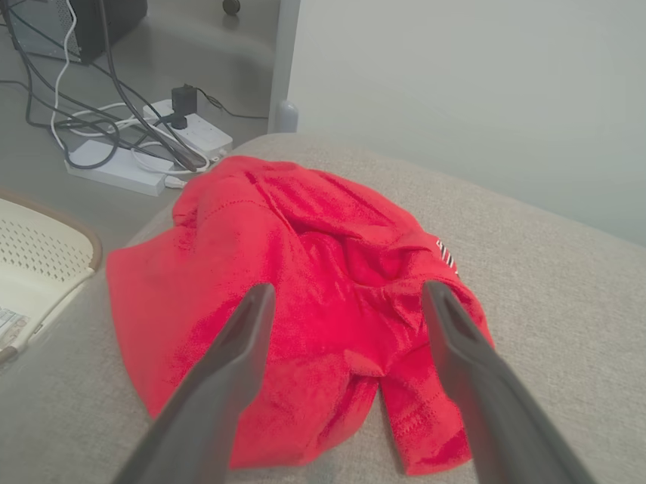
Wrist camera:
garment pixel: <310, 279>
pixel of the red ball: not in view
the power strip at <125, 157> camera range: 901 mm
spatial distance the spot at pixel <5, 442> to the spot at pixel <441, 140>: 566 mm
